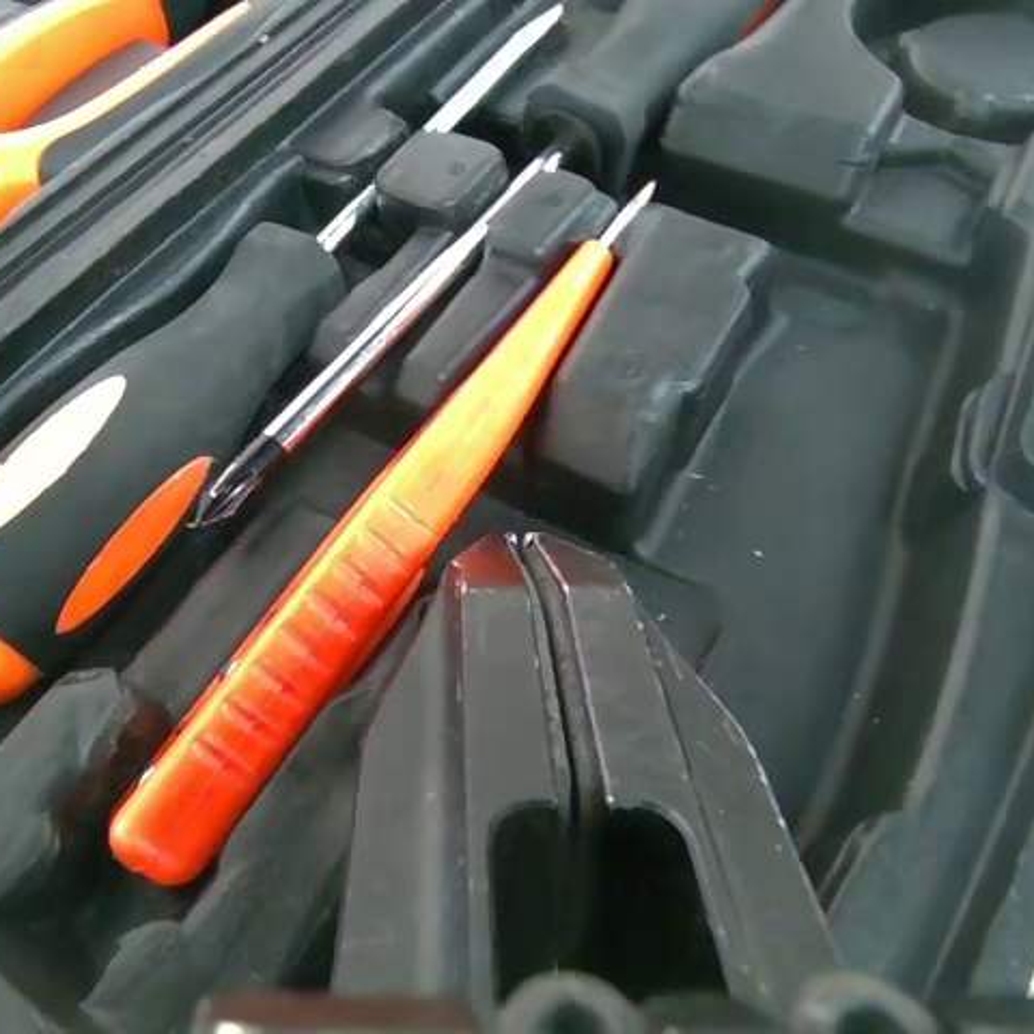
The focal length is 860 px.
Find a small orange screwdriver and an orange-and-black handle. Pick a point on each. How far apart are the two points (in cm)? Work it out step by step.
Small orange screwdriver: pixel (369, 563), depth ≈ 10.0 cm
Orange-and-black handle: pixel (48, 518), depth ≈ 10.6 cm
Gap in the image plane ≈ 4.1 cm
Depth gap = 10.6 - 10.0 = 0.6 cm
Total distance = √(gap in the image plane² + depth gap²) = √(4.1² + 0.6²) = 4.1 cm
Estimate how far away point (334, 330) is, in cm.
12.9
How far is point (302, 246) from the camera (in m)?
0.132
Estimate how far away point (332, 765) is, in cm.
8.8
